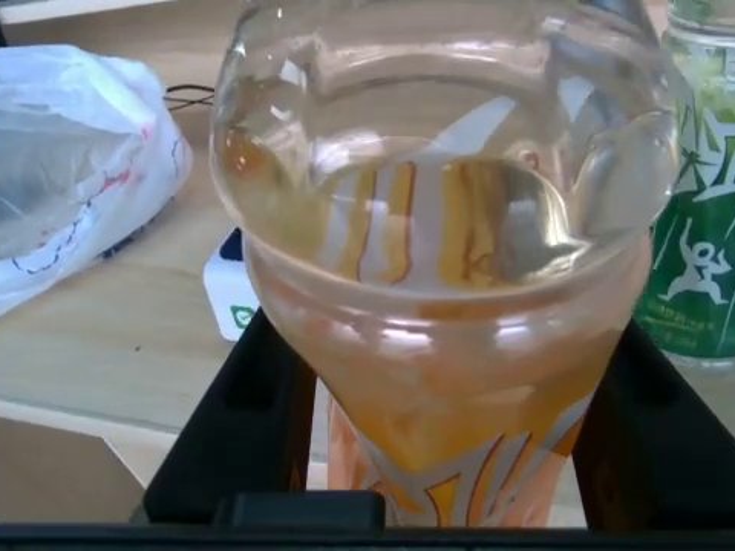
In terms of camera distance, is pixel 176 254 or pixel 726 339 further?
pixel 176 254

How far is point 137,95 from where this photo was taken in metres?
0.512

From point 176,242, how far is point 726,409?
412mm

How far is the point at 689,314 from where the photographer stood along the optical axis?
0.217 meters

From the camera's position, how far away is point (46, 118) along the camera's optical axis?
54.2cm

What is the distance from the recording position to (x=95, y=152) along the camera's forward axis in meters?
0.579

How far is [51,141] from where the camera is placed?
0.561 m

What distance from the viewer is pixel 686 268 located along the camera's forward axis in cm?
20.5

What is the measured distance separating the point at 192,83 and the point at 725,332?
2.336 feet

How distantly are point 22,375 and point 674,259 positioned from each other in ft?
1.301

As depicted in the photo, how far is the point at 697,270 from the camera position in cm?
20.3

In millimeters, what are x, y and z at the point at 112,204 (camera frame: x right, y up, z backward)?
(-212, 59, -429)

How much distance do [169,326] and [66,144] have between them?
0.338 meters

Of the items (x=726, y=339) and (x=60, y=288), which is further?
(x=60, y=288)

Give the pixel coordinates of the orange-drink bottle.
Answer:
[443, 291]

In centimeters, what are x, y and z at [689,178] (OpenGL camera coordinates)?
(12.2, 3.7, -18.4)

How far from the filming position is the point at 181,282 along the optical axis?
39.7cm

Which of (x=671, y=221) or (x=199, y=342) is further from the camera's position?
(x=199, y=342)
